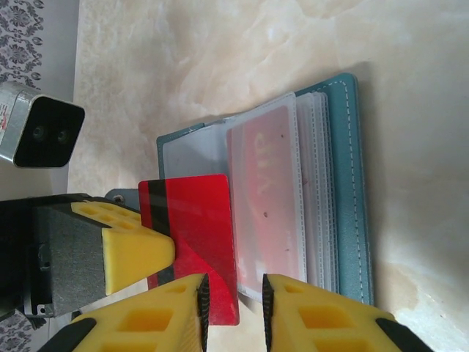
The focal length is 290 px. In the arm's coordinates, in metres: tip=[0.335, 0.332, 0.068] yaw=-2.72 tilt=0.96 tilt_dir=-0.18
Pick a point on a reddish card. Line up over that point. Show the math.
Reddish card: at (267, 198)
Where the gripper would land: (311, 265)
Offset right in the picture ≈ -0.020 m
Offset up in the picture ≈ 0.028 m
Picture right, in the arm's axes = (cos(yaw), sin(yaw)) = (cos(-2.72), sin(-2.72)) = (-0.912, -0.409)
Picture up, in the arm's axes = (-sin(yaw), cos(yaw)) = (0.409, -0.912)
Move = offset right · picture right + offset up · picture up = -0.020 · (-0.912, -0.409) + 0.028 · (0.409, -0.912) = (0.030, -0.017) m
Target = tip + move = (0.335, 0.332) + (0.030, -0.017) = (0.365, 0.315) m
Distance to move = √(0.030² + (-0.017)²) = 0.034 m
Lined up before the move (within 0.02 m)? 0.034 ≥ 0.02, so no
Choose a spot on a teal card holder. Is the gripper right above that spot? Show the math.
Teal card holder: at (353, 183)
Where the gripper would land: (311, 265)
Offset right in the picture ≈ 0.016 m
Offset up in the picture ≈ 0.035 m
Picture right, in the arm's axes = (cos(yaw), sin(yaw)) = (cos(-2.72), sin(-2.72)) = (-0.912, -0.409)
Picture up, in the arm's axes = (-sin(yaw), cos(yaw)) = (0.409, -0.912)
Move = offset right · picture right + offset up · picture up = 0.016 · (-0.912, -0.409) + 0.035 · (0.409, -0.912) = (0.000, -0.038) m
Target = tip + move = (0.335, 0.332) + (0.000, -0.038) = (0.335, 0.294) m
Distance to move = √(0.000² + (-0.038)²) = 0.038 m
Lined up (within 0.02 m)? 0.038 ≥ 0.02, so no
